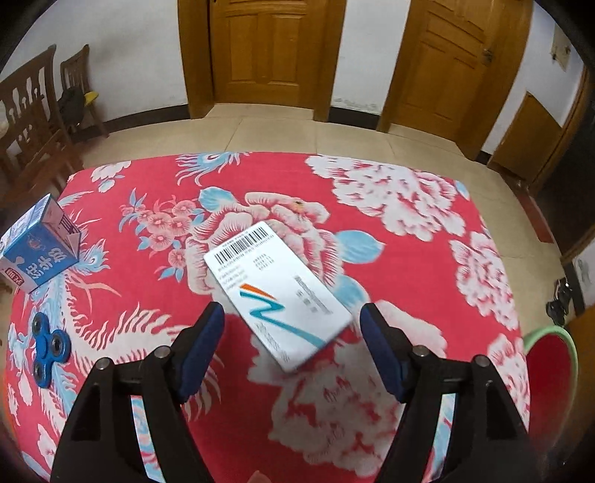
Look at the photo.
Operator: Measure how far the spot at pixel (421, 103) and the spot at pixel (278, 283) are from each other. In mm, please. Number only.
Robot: 1931
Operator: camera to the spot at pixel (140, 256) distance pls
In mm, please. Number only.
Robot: 155
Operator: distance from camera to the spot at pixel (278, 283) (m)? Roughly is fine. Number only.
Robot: 0.13
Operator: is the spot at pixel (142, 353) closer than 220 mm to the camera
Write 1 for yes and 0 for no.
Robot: 1
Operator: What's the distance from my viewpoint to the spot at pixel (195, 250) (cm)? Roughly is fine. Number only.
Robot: 16
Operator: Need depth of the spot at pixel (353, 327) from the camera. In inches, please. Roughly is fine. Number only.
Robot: 5
